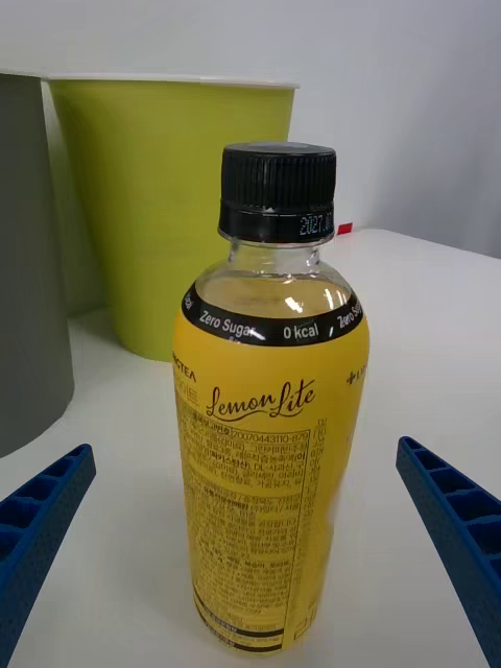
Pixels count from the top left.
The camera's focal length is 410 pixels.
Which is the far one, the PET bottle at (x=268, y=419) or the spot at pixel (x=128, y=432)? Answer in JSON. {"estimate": "spot at pixel (x=128, y=432)"}
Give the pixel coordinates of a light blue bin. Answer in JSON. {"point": null}
